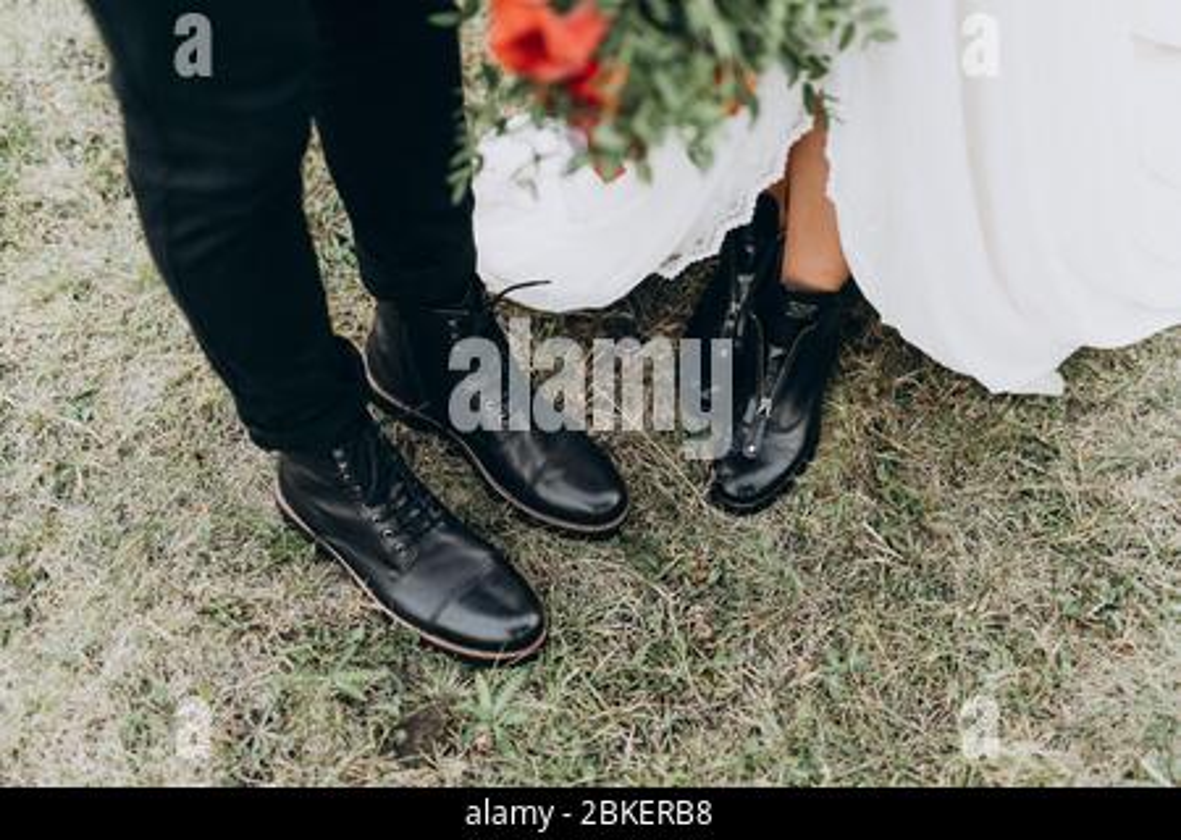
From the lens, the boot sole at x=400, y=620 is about 6 ft away.
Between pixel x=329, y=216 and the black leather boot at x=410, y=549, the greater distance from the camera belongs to pixel x=329, y=216.
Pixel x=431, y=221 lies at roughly 5 ft from the camera.
